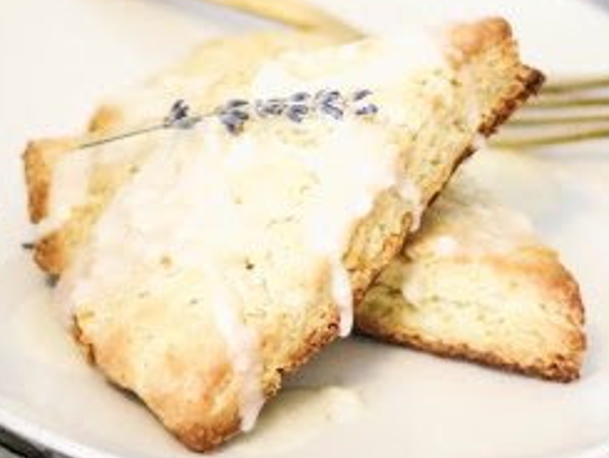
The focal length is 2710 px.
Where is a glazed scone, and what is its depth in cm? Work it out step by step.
Location: (254, 207)
Endpoints: (75, 337), (508, 28)
Apparent span = √((508 − 75)² + (337 − 28)²) = 532 px
True span ≈ 10.3 cm
Depth = focal length × true span ÷ apparent span = 2710 × 10.3 ÷ 532 = 52.5 cm
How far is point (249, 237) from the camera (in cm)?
51.9
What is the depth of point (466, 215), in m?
0.550
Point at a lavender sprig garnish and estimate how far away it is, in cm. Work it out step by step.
Location: (252, 113)
Endpoints: (75, 145), (371, 98)
Apparent span = √((371 − 75)² + (145 − 98)²) = 300 px
True span ≈ 5.9 cm
Depth = focal length × true span ÷ apparent span = 2710 × 5.9 ÷ 300 = 53.3 cm
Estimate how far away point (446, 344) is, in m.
0.530
